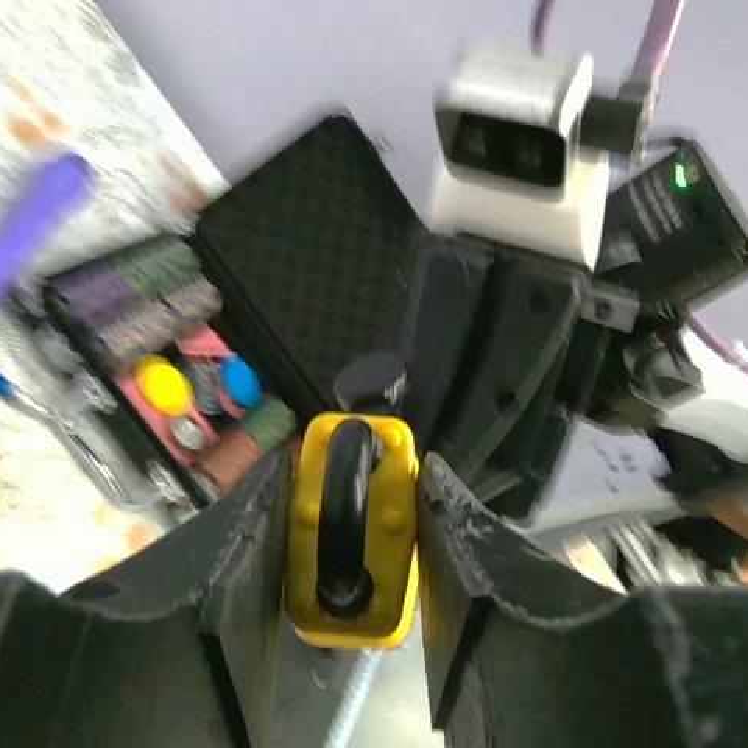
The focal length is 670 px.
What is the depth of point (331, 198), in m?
0.70
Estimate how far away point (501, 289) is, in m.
0.22
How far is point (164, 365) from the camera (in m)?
0.61
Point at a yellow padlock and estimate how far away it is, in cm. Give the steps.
Location: (349, 585)
Edges: (346, 647), (361, 415)
Size in pixels = sqrt((361 - 346)^2 + (647 - 415)^2) = 232 px
Real size: about 4.5 cm
Depth = focal length * real size / size in pixels = 670 * 4.5 / 232 = 13.0 cm
